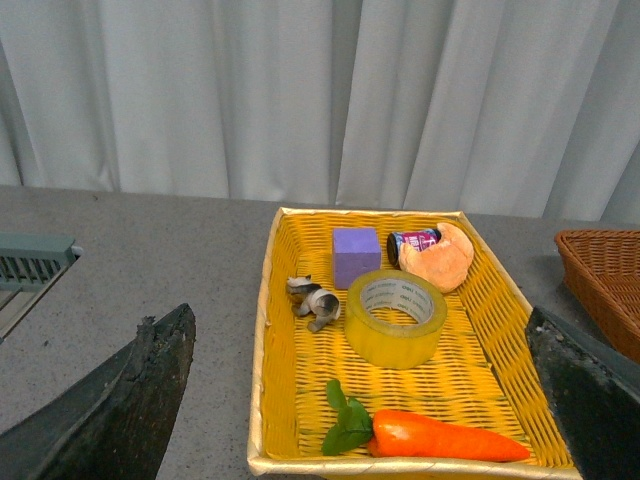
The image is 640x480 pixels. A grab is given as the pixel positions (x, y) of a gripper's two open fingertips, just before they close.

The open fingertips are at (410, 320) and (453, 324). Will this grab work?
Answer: Yes

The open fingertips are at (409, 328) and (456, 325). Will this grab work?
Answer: Yes

